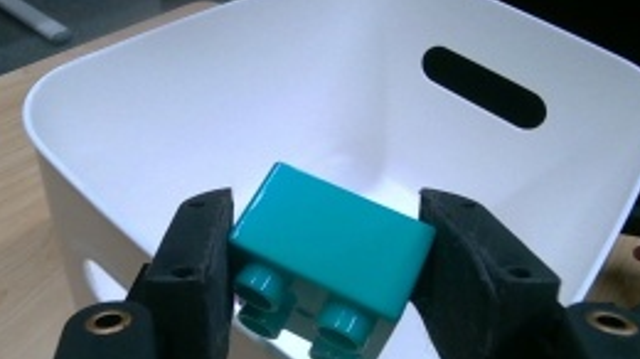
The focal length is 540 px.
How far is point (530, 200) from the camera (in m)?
0.329
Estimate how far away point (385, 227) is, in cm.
9.3
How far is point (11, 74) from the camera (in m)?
0.426
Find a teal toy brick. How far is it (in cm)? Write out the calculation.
Location: (328, 252)
Edge pixels: (233, 235), (402, 307)
Apparent span = √((402 - 233)² + (307 - 235)²) = 184 px
Physical span ≈ 3.0 cm
Distance = focal length · physical span / apparent span = 540 · 3.0 / 184 = 8.8 cm
